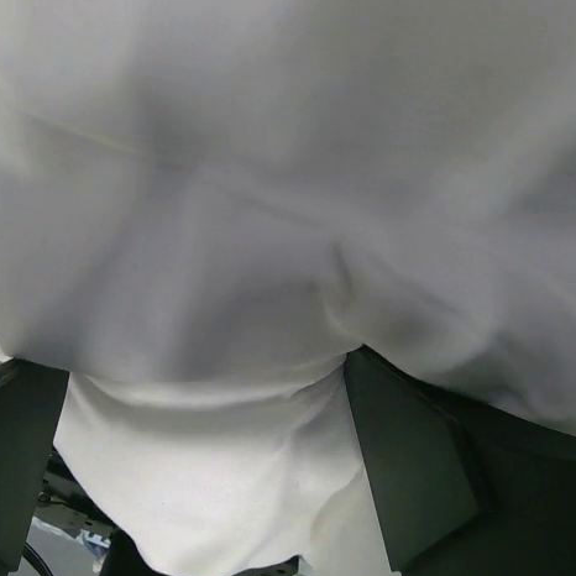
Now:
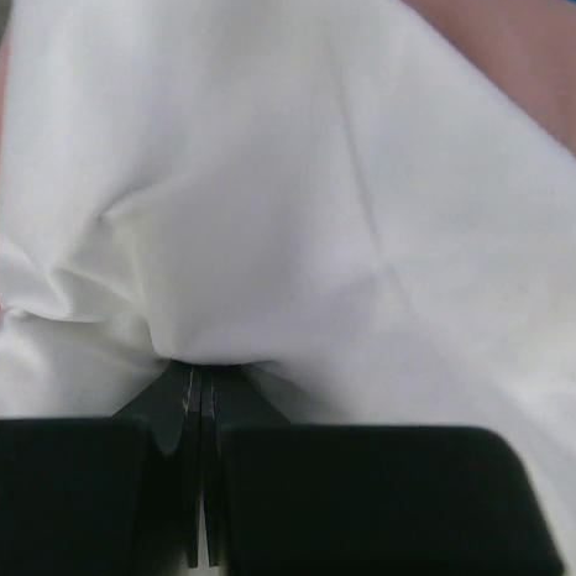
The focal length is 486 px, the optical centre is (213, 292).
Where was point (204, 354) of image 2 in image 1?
moved
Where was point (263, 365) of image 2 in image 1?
moved
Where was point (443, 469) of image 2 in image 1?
on the gripper
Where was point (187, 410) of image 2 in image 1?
on the gripper
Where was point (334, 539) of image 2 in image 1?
on the gripper
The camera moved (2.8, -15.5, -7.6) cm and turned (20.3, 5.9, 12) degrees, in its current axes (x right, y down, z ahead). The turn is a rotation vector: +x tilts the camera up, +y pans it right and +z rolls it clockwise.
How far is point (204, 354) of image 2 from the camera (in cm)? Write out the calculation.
Same point in image 1: it moved, so can't triangulate
Depth by eye: about 12.5 cm
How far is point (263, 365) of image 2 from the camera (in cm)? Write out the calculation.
Same point in image 1: it moved, so can't triangulate
Depth by eye: about 12.5 cm
